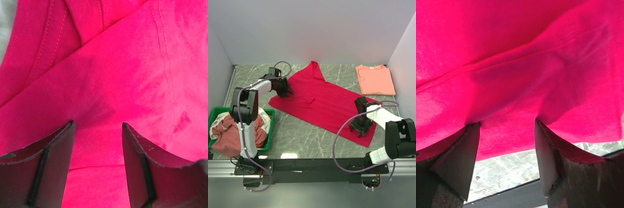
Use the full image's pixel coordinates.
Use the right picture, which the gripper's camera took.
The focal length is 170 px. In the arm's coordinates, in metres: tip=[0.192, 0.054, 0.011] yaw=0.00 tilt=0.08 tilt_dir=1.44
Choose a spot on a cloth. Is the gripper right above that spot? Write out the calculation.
Cloth: at (500, 52)
Spot straight below the gripper: (506, 124)
Offset right in the image ≈ -0.002 m
Offset up in the image ≈ 0.067 m
Image right, in the arm's axes = (cos(yaw), sin(yaw)) = (cos(0.00), sin(0.00)) = (1.000, 0.000)
Image up, in the arm's axes = (-sin(yaw), cos(yaw)) = (0.000, 1.000)
Move = offset right × image right + offset up × image up = -0.002 × (1.000, 0.000) + 0.067 × (0.000, 1.000) = (-0.002, 0.067) m
Goal = tip + move = (0.192, 0.054) + (-0.002, 0.067) = (0.190, 0.121) m
Distance to move = √((-0.002)² + 0.067²) = 0.067 m
Lined up (within 0.02 m)? 0.067 ≥ 0.02, so no
